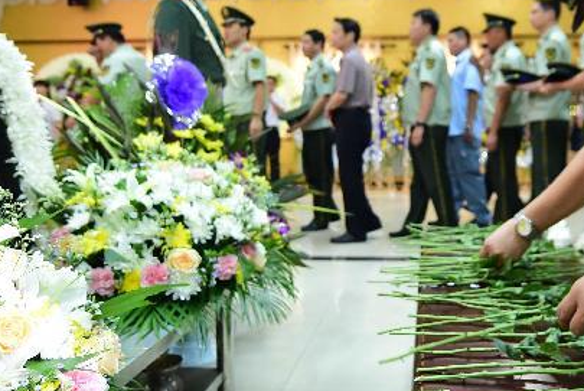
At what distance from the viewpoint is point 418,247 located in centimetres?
152

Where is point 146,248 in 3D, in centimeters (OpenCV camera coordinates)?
(-31, 11, 147)

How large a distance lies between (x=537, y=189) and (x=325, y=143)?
1816 millimetres

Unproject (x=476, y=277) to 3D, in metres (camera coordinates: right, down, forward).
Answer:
(0.36, 0.16, 1.19)

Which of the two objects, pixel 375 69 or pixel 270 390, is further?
pixel 375 69

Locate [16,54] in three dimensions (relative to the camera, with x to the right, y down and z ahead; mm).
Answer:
(-624, -334, 1520)

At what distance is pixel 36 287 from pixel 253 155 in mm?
1401

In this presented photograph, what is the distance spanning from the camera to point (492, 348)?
0.86 m

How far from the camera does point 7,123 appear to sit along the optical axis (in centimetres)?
151

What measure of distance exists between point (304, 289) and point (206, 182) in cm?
158

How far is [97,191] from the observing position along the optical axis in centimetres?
152

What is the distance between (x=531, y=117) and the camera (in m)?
3.82

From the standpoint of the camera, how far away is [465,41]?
509 centimetres

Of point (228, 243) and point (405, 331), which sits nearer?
point (405, 331)

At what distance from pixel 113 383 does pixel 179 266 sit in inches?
15.8

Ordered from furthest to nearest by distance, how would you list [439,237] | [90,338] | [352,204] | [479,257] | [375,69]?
1. [375,69]
2. [352,204]
3. [439,237]
4. [479,257]
5. [90,338]

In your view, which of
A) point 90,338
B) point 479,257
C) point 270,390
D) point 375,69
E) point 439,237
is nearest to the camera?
point 90,338

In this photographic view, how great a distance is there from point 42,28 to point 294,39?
12.4 ft

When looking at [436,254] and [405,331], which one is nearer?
[405,331]

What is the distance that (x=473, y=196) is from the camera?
4.63 meters

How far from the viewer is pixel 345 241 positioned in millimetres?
4413

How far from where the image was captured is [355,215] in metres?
4.47

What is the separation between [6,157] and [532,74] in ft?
9.89
